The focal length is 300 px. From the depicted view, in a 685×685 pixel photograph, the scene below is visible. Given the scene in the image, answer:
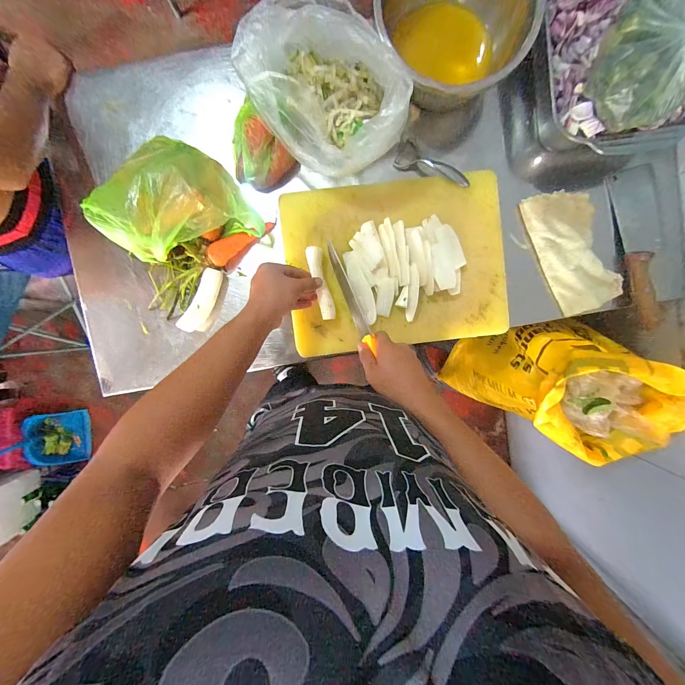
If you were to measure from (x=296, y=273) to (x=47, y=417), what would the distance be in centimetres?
164.7

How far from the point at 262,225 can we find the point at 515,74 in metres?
0.548

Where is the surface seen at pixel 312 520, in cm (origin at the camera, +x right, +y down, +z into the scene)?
(-1.9, 11.1, 18.7)

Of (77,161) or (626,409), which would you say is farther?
(626,409)

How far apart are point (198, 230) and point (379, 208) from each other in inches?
12.67

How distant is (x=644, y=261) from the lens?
0.552 meters

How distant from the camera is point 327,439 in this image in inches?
11.05

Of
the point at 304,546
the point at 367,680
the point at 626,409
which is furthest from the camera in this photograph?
the point at 626,409

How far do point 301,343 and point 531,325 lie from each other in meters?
0.530

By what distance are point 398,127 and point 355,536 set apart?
497 millimetres

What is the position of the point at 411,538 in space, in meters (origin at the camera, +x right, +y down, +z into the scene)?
(0.044, 0.124, 0.190)

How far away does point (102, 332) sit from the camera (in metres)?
0.597

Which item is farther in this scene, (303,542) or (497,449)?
(497,449)

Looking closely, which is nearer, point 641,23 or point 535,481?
point 641,23

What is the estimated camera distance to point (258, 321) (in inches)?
15.99

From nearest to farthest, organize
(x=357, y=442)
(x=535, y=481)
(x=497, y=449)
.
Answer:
1. (x=357, y=442)
2. (x=535, y=481)
3. (x=497, y=449)

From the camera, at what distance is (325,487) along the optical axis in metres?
0.216

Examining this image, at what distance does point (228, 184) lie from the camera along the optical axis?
52.2 centimetres

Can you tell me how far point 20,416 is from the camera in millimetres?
1421

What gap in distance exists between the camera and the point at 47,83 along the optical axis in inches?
20.87

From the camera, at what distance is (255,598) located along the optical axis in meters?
0.141

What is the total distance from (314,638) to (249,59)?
24.35 inches

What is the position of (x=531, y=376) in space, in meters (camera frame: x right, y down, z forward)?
(0.420, 0.075, 0.665)
